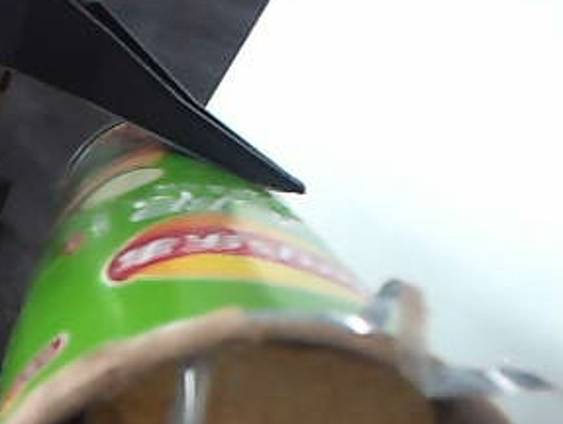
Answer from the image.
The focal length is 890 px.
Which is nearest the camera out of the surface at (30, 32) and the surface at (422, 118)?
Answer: The surface at (30, 32), it seems.
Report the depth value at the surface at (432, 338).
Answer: It's 378 mm away.
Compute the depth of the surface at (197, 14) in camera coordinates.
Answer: It's roughly 2083 mm from the lens.
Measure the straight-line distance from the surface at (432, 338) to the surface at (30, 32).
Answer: 230 mm
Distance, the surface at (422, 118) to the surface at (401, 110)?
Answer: 17 mm
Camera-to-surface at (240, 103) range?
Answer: Approximately 568 mm.
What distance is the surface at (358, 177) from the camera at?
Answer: Looks like 457 mm.
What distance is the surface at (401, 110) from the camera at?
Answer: It's roughly 457 mm from the lens.
